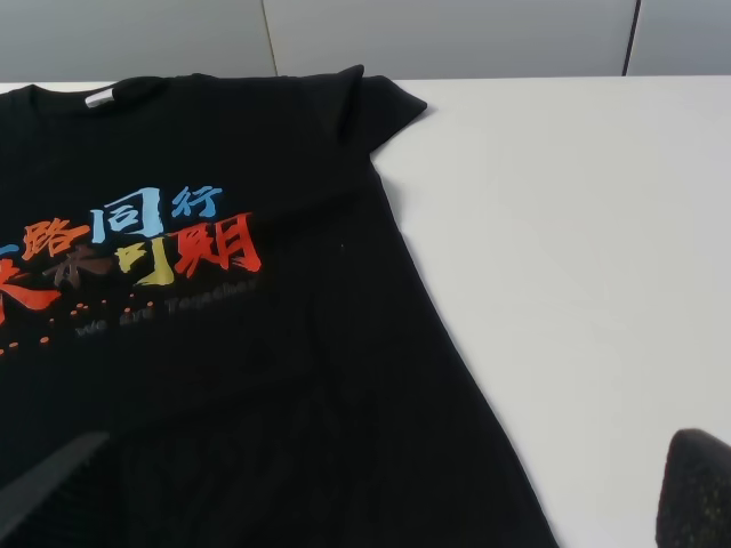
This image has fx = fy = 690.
- Check whether point column 170, row 182 lies at a greater depth than point column 406, row 258.
(a) Yes
(b) No
- a
- depth of point column 305, row 284
(a) 489 millimeters
(b) 764 millimeters
(c) 1194 millimeters
- a
- In terms of distance to the camera, which is greater: point column 645, row 515 or point column 380, row 160?
(a) point column 380, row 160
(b) point column 645, row 515
- a
- I need the actual distance from point column 406, row 258 to point column 515, row 222, not the on-screen one.
(a) 89 millimeters
(b) 190 millimeters
- a
- Point column 331, row 493 vs point column 515, row 222: is the first one farther from the camera?
(a) Yes
(b) No
- b
